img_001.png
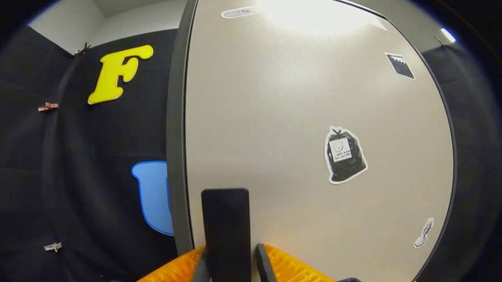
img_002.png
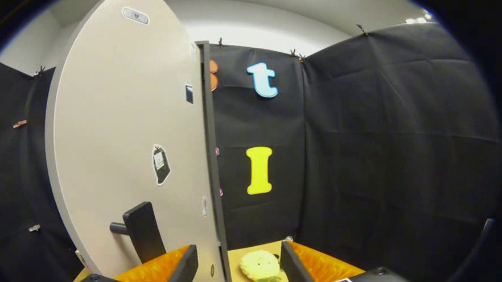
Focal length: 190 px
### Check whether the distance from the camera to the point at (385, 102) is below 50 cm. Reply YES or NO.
NO

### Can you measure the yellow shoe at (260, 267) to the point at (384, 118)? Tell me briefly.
Roughly 92.0 cm.

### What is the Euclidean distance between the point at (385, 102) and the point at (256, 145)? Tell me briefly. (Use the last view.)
~76.0 cm

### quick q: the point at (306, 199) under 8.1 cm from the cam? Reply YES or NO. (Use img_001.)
NO

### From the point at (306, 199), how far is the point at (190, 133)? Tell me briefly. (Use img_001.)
Close to 12.2 cm.

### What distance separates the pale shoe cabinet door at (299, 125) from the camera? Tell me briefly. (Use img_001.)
Around 16.5 cm.

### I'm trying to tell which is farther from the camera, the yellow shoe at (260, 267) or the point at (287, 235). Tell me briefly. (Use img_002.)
The point at (287, 235), I'd say.

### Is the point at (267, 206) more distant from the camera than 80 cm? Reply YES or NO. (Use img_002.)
YES

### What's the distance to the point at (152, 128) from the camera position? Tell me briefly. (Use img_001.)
Depth: 59.1 cm.

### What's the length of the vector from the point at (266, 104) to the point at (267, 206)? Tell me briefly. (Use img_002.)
Close to 70.8 cm.

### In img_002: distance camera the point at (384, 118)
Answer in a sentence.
The depth is 71.4 cm.

